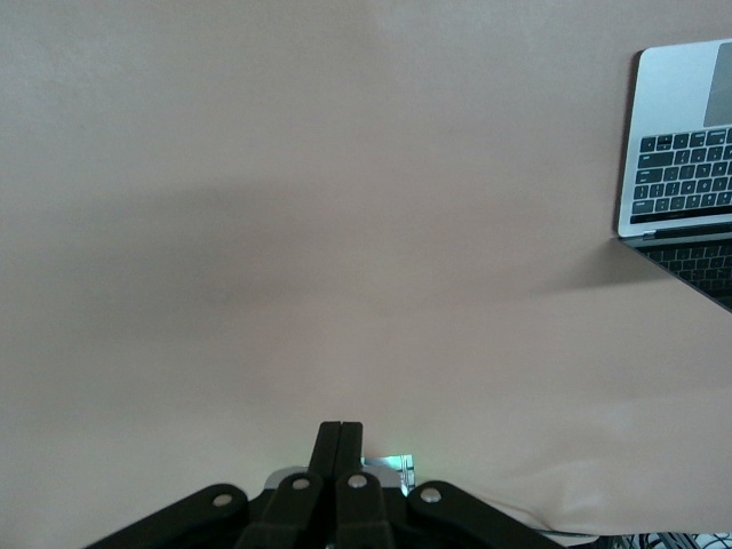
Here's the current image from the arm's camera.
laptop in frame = 1
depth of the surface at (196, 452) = 0.67m
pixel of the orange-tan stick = not found
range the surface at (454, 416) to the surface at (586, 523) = 0.35m
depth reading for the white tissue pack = not in this picture
